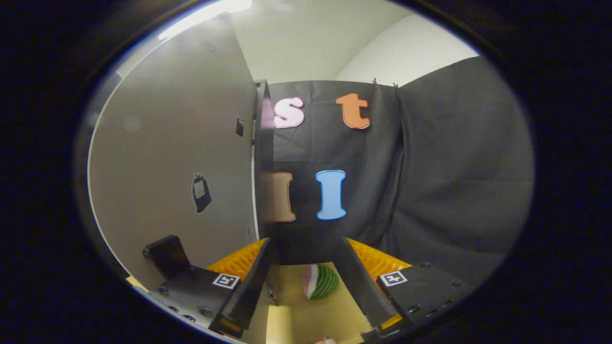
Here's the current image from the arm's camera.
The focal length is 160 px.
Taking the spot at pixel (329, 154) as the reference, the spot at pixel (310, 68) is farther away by six hundred twenty-six millimetres.
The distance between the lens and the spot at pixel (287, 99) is eight hundred twenty millimetres.
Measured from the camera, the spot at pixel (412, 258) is six hundred twenty millimetres away.
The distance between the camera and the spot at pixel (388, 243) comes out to eight hundred thirty-five millimetres.
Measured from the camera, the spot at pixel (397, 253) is seven hundred forty-four millimetres away.
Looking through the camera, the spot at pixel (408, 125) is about seven hundred twenty-six millimetres away.
